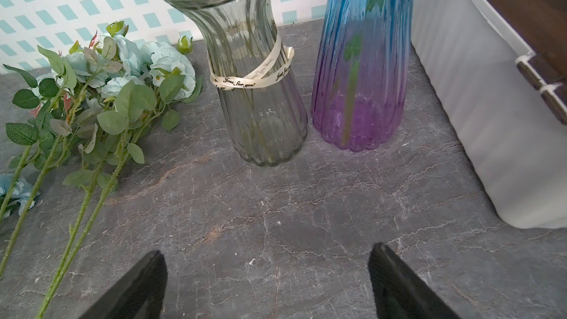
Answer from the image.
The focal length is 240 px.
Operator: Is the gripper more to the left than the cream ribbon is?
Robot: no
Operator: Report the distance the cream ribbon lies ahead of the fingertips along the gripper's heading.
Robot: 0.15 m
